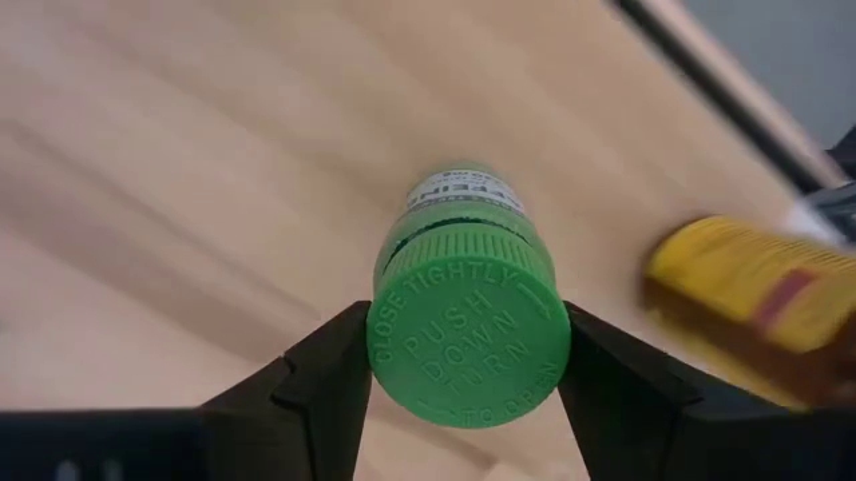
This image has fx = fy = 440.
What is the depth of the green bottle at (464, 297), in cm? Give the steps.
Physical size: about 4.0 cm
Endpoints: (368, 325), (553, 273)
Size in the image = sqrt((553 - 368)^2 + (325 - 273)^2) = 192 px
Depth = focal length * physical size / size in the image = 440 * 4.0 / 192 = 9.2 cm
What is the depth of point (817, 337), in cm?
13.8
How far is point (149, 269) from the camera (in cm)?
24.6
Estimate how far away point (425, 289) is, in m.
0.085
